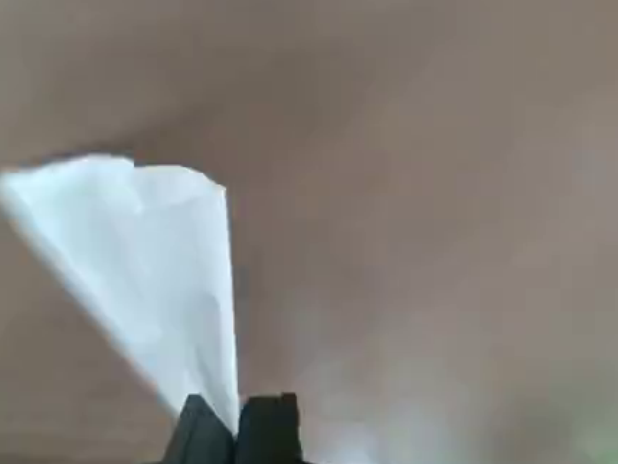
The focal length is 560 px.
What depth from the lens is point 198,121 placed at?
0.230 m

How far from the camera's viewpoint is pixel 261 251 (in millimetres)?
270

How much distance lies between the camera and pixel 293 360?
1.023ft

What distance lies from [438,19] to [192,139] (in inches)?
4.49

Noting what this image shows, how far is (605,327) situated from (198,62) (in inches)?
12.18

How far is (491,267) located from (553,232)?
0.039m

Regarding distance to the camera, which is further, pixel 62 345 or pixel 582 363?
pixel 582 363

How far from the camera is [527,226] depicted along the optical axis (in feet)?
1.010

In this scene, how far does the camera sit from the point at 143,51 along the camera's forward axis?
0.211m

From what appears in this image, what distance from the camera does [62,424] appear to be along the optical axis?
291 millimetres

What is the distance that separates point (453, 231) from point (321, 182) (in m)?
0.081

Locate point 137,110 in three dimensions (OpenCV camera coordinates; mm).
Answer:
(-69, -49, 221)

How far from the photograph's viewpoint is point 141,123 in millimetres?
224

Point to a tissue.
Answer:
[136,265]

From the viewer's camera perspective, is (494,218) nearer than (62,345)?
No

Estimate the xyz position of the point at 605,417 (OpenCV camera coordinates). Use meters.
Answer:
(0.222, 0.140, 0.426)

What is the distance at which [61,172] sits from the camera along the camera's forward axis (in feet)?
0.738

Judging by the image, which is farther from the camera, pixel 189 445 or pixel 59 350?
pixel 59 350
